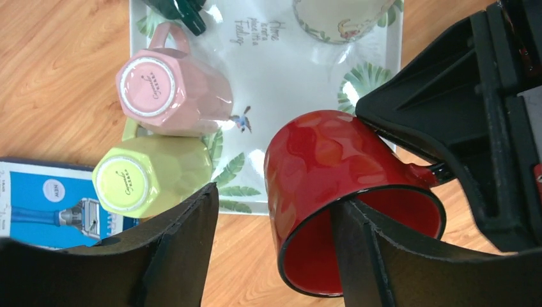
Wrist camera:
In this shot, the vertical image direction of the red mug at [332, 163] with respect to the pink mug at [174, 91] is down.
The correct sideways move for the gripper to line up with the blue razor box at [55, 217] is to the left.
Best lateral move for the gripper to line up with the yellow-green mug at [153, 169]: left.
Increasing the gripper's distance from the red mug at [332, 163] requires a lateral move to the left.
As viewed by the camera, the pink mug at [174, 91] sits, relative to the gripper fingers, on the left.
Vertical direction of the blue razor box at [55, 217] from the pink mug at [174, 91] in the frame: down
depth from camera, the red mug at [332, 163] vs the pink mug at [174, 91]: closer
Against the red mug at [332, 163], in depth from the camera, the yellow-green mug at [153, 169] is farther.
